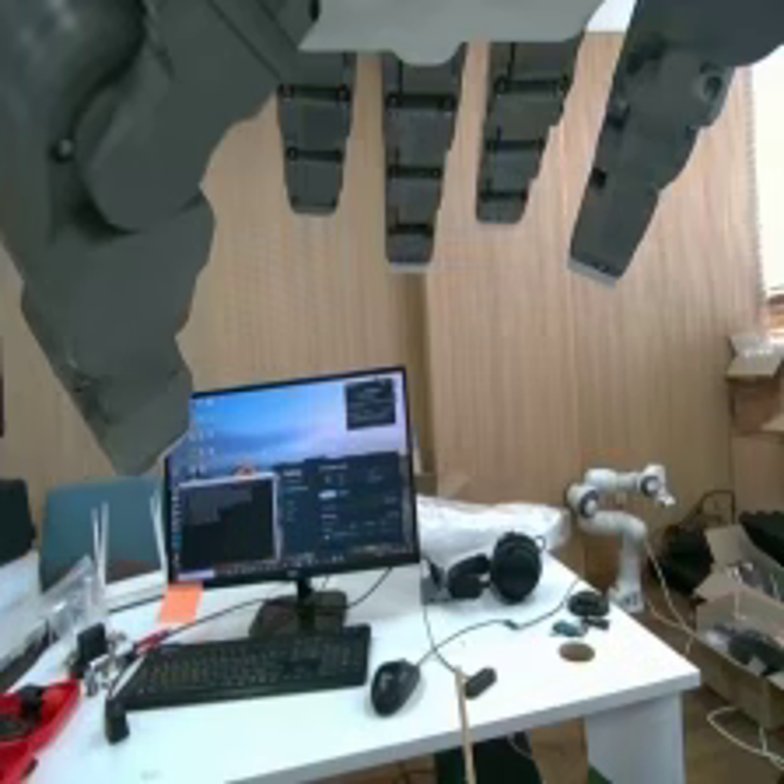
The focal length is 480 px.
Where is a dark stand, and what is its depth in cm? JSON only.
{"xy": [309, 610], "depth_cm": 103.9}
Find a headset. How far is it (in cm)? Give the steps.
Pixel: (512, 568)
Endpoints: (432, 568), (540, 568)
Span in pixels = 540 − 432 = 108 px
Real span ≈ 24.9 cm
Distance = focal length × real span ÷ span in pixels = 480 × 24.9 ÷ 108 = 110.7 cm
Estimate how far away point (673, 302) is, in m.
2.924
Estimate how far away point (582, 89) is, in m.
2.862
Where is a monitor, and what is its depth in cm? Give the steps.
Pixel: (292, 481)
Endpoints: (167, 497), (412, 480)
Span in pixels = √((412 − 167)² + (497 − 480)²) = 246 px
Real span ≈ 53.1 cm
Distance = focal length × real span ÷ span in pixels = 480 × 53.1 ÷ 246 = 103.6 cm
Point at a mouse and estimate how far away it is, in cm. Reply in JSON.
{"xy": [393, 680], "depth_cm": 74.8}
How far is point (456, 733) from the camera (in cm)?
68.6
